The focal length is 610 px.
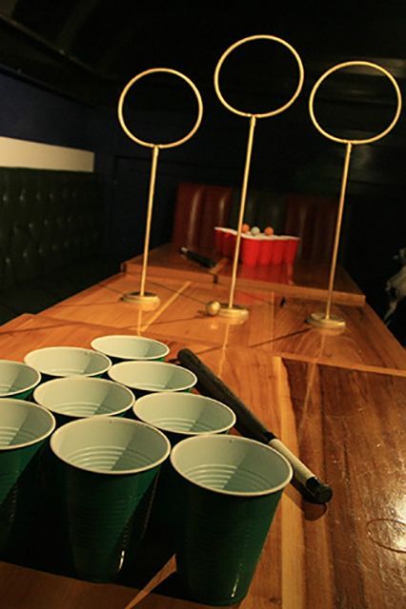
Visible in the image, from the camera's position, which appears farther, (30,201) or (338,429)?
(30,201)

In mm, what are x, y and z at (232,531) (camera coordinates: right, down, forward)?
(27, 212, 570)

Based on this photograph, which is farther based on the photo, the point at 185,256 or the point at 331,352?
the point at 185,256

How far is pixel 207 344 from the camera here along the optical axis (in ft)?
4.70

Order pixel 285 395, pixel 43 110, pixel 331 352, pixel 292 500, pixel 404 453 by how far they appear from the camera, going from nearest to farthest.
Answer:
pixel 292 500 < pixel 404 453 < pixel 285 395 < pixel 331 352 < pixel 43 110

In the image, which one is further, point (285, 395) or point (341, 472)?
point (285, 395)

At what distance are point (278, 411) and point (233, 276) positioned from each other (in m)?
0.79

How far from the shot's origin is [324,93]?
4.61 m

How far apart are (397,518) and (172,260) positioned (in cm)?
202

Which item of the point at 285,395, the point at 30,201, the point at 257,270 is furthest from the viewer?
the point at 30,201

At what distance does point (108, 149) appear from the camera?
16.3 feet

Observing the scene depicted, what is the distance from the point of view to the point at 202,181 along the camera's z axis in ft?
16.2

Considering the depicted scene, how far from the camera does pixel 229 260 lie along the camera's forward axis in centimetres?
283

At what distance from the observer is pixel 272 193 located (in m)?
4.30

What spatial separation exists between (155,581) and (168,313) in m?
1.18

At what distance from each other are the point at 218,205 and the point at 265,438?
3569mm

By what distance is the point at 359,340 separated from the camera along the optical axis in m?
1.68

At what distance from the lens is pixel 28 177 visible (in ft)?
11.3

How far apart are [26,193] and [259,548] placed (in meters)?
3.14

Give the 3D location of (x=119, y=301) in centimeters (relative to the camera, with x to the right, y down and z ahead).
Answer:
(-25, -1, 184)

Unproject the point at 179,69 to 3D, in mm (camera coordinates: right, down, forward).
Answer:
(-179, -1802, 4695)

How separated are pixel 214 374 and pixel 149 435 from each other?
495 millimetres

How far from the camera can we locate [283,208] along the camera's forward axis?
4.25 metres
